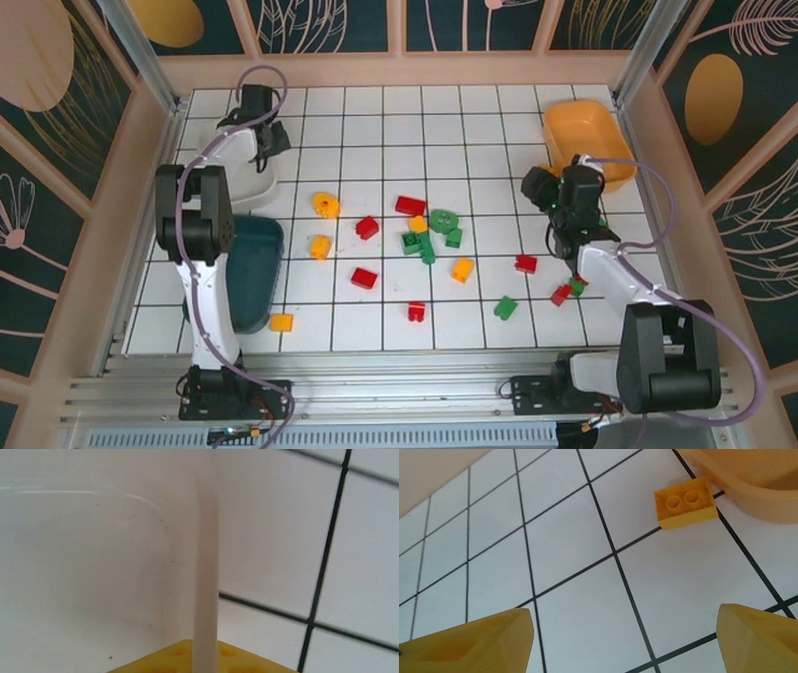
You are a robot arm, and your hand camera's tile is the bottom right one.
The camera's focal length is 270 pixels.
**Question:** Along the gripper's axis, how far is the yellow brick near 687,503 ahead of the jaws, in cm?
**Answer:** 14.0

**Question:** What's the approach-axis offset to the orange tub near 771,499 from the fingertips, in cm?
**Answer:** 7.8

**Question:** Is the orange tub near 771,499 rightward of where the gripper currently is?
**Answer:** yep

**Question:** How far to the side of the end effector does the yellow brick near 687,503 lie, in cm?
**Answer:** right by 5.5

